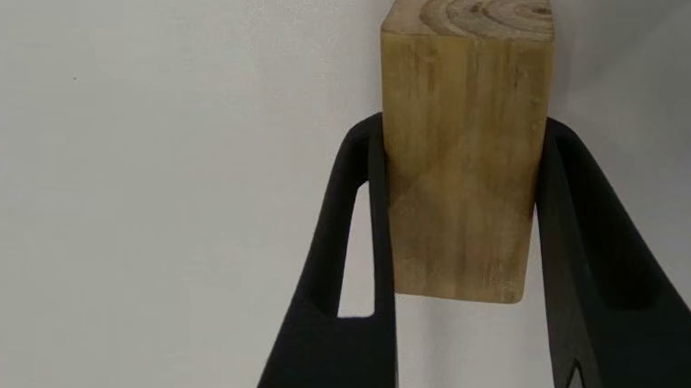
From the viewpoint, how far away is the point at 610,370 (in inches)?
2.60

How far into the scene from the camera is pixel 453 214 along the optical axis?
0.111 metres

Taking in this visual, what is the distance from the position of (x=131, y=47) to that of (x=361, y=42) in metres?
0.060

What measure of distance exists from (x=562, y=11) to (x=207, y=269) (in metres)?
0.128

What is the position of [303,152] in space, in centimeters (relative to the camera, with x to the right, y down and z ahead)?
(-1.0, -1.1, 15.0)

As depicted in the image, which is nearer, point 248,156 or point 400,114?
point 400,114

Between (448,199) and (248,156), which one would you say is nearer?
(448,199)

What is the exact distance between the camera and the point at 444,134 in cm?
10.2

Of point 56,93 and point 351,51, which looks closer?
point 351,51

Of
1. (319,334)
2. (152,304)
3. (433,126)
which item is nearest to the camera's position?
(319,334)

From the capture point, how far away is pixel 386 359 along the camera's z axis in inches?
2.87

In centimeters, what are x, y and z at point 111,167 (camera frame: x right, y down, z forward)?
(-6.5, -0.8, 17.5)

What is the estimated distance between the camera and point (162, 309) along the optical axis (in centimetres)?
20.4

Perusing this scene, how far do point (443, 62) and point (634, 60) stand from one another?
4.4cm

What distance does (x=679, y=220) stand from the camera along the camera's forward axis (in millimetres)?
125

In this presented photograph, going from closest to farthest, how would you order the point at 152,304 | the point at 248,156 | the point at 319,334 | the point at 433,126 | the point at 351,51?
the point at 319,334 < the point at 433,126 < the point at 351,51 < the point at 248,156 < the point at 152,304

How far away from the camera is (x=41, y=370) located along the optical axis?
25.1cm

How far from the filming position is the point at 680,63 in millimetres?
107

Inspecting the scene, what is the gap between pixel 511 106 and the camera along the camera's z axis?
9.6 centimetres

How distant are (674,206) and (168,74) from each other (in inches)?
4.92

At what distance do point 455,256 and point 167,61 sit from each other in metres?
0.085

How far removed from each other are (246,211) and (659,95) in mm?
110

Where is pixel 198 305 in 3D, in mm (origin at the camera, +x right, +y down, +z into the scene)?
(-46, 35, 197)
